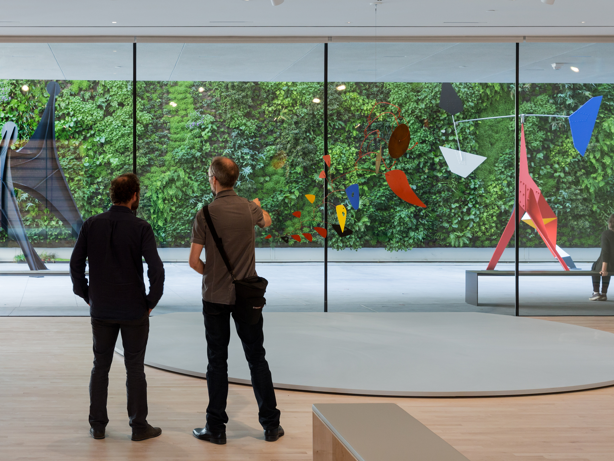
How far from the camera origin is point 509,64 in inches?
327

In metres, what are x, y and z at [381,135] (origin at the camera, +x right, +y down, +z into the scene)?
(0.89, -1.13, 8.09)

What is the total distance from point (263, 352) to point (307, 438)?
0.55 meters

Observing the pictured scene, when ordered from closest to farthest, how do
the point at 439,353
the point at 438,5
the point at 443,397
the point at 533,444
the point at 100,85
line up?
the point at 533,444, the point at 443,397, the point at 439,353, the point at 438,5, the point at 100,85

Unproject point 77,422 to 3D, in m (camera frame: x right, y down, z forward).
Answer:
(-1.37, 1.15, 3.96)

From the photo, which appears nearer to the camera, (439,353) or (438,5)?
(439,353)

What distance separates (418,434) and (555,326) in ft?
15.8

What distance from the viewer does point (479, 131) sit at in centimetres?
824

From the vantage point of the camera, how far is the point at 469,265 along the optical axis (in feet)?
27.2

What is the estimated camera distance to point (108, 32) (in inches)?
299

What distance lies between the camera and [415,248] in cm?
815

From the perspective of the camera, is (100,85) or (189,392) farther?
(100,85)

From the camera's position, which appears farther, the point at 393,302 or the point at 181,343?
the point at 393,302

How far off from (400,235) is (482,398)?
12.1 feet

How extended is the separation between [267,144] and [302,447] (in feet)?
16.2

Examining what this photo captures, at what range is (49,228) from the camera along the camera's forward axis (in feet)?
25.8

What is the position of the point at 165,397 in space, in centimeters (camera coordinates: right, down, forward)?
(-96, 113, 450)

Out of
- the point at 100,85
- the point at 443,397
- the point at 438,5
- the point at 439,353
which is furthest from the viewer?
the point at 100,85

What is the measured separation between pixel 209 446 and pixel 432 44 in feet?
19.5

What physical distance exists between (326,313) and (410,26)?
3.34 m

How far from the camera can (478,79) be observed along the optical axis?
8.26 metres

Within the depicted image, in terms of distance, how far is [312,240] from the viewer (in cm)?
806

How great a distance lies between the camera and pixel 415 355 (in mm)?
5519
